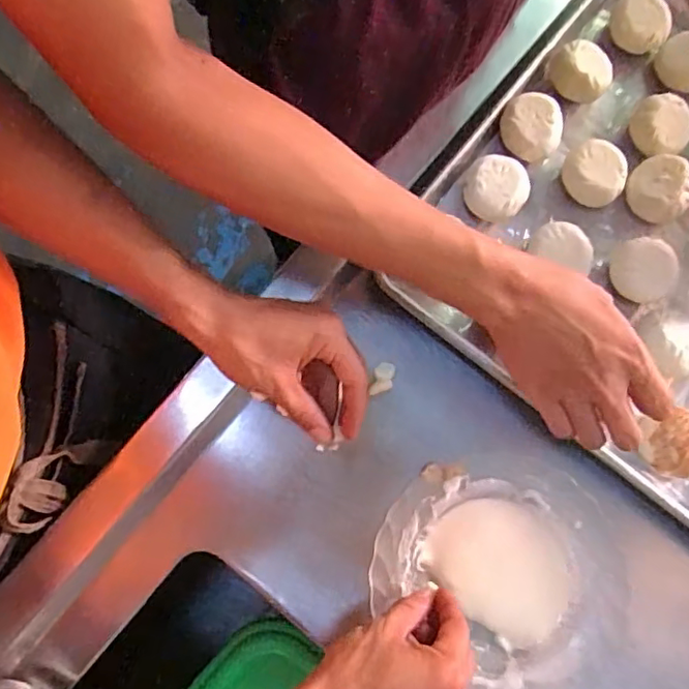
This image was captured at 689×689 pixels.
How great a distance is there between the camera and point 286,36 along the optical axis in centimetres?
40.7

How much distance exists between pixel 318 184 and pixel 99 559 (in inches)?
13.00

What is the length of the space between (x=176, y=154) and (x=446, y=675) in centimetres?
33.1

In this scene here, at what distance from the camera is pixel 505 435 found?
0.487 metres

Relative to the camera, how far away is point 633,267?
1.691ft

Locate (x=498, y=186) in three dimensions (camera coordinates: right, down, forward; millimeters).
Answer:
(127, -130, 503)

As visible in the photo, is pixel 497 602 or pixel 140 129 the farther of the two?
pixel 497 602

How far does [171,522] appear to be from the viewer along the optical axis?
0.480m

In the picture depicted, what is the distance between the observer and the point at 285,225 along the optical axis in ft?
1.184

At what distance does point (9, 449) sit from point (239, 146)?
9.01 inches

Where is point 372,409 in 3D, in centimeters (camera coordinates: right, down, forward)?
(2.3, 5.3, 50.1)

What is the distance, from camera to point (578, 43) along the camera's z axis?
539mm

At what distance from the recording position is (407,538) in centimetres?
46.5

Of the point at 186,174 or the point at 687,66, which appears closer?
the point at 186,174

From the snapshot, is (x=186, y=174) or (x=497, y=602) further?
(x=497, y=602)

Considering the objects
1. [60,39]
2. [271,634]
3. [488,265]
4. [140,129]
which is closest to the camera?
[60,39]

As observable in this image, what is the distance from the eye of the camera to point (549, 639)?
45.5 cm

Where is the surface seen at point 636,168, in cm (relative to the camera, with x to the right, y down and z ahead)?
(25.6, -15.4, 53.3)

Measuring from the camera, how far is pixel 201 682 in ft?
1.640

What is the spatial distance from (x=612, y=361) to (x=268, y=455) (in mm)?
267

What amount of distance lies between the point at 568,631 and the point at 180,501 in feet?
1.022

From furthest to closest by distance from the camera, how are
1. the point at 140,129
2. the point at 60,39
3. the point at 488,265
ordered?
the point at 488,265, the point at 140,129, the point at 60,39

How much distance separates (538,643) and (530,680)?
0.026 m
